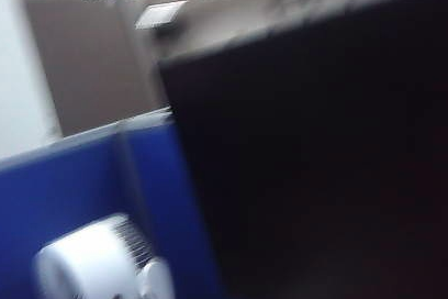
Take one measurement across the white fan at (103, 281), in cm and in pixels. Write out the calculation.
Actual span ≈ 23.0 cm
Edge pixels: (43, 297), (167, 265)
Span in pixels = √((167 - 43)² + (297 - 265)²) = 128 px
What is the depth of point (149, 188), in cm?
106.6
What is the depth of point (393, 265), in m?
0.509
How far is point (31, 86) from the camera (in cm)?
270.4
